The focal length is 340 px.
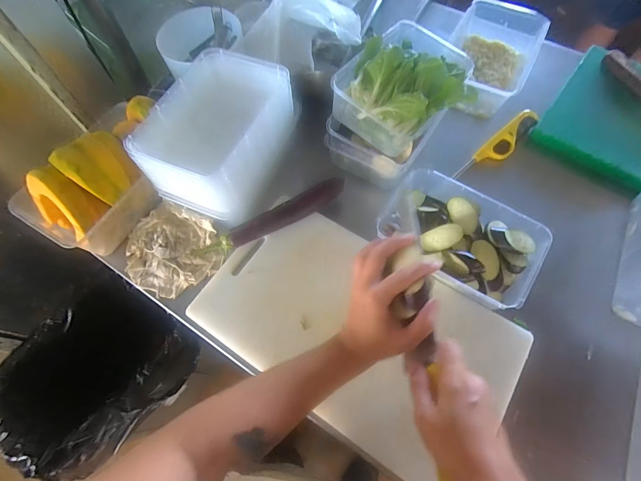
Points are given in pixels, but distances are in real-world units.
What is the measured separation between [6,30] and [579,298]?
89.7 centimetres

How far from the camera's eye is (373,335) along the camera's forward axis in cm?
35.1

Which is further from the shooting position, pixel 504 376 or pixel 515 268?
pixel 515 268

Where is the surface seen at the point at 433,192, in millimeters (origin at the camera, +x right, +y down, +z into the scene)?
(187, -80, 553)

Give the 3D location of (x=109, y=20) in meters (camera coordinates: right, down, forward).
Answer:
(-0.385, -0.403, 0.613)

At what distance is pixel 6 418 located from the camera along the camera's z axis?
2.404ft

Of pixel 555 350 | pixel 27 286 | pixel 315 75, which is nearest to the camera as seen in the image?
pixel 555 350

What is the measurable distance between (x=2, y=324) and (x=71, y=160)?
513mm

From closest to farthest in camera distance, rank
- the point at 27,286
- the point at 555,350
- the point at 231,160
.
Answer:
the point at 231,160, the point at 555,350, the point at 27,286

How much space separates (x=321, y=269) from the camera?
0.51 meters

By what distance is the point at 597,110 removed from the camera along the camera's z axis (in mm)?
620

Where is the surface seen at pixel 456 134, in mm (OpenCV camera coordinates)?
(292, -227, 719)

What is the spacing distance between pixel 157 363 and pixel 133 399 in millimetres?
81

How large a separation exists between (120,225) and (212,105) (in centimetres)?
24.8

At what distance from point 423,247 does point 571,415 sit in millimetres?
289

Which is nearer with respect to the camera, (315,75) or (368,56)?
(368,56)

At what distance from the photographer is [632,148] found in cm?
59.8

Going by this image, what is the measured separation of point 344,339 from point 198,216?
1.044 feet

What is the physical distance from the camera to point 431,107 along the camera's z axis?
0.48 meters

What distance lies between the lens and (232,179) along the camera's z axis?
17.50 inches

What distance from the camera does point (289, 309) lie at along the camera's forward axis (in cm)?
48.7

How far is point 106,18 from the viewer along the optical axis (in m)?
0.61

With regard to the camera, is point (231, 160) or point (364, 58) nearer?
point (231, 160)
